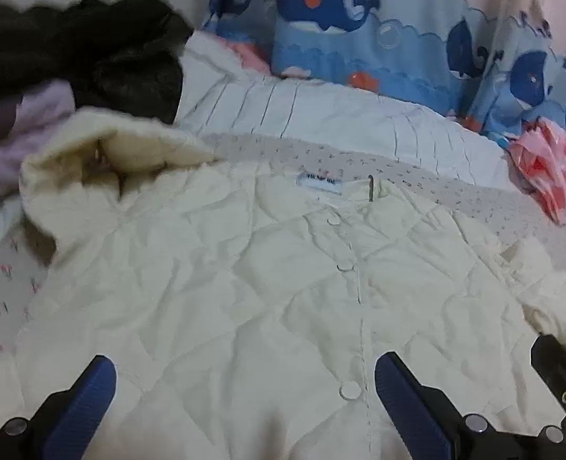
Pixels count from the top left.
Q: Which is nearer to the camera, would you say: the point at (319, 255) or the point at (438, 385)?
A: the point at (438, 385)
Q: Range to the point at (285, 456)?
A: 14.8 centimetres
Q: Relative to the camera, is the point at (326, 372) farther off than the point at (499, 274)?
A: no
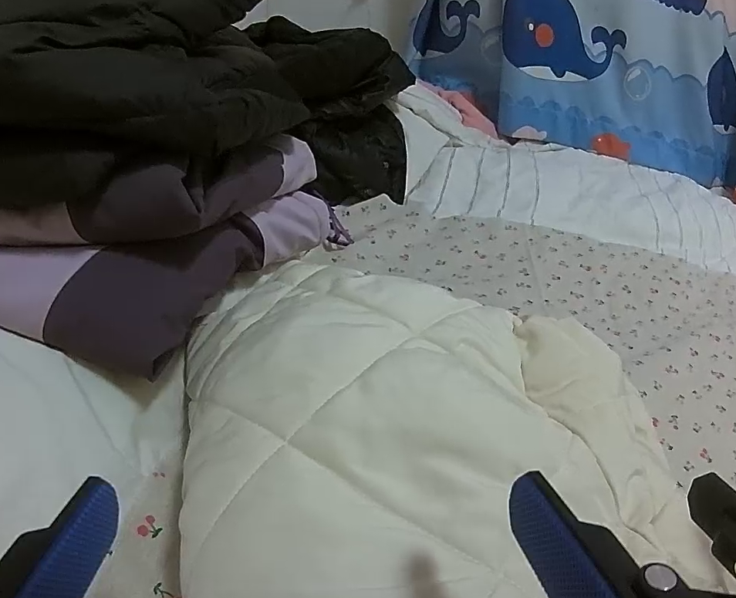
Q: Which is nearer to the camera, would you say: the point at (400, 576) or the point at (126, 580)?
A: the point at (400, 576)
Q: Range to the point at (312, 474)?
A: 16.2 centimetres
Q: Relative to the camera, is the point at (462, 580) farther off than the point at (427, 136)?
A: no
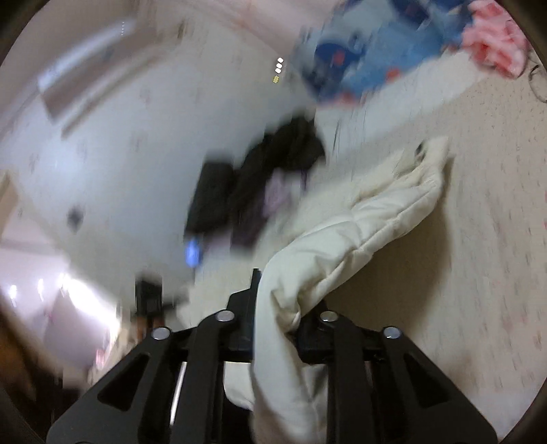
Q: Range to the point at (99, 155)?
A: 87.4 centimetres
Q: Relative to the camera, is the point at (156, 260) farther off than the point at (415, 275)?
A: yes
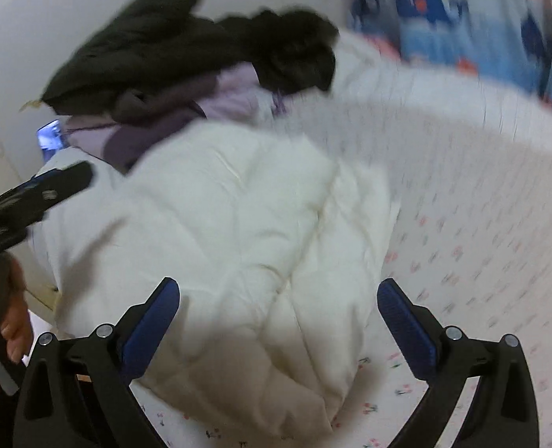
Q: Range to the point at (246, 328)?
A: 13.5 centimetres
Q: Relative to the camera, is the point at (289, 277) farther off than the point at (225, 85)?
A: no
